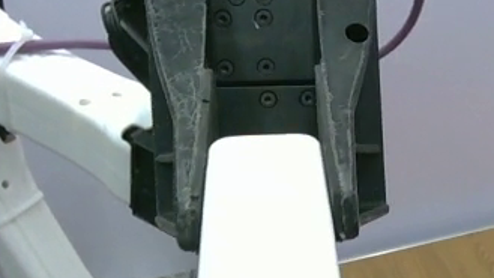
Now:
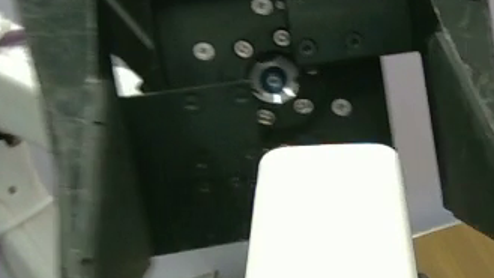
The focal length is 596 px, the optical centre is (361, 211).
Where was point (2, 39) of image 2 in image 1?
[22, 47]
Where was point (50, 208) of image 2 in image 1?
[40, 203]
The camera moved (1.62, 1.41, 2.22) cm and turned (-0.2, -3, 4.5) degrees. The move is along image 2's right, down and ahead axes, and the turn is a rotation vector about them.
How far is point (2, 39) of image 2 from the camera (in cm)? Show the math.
Same point in image 1: (22, 47)
Lens distortion: too large to triangulate
Estimated depth ~ 36.1 cm
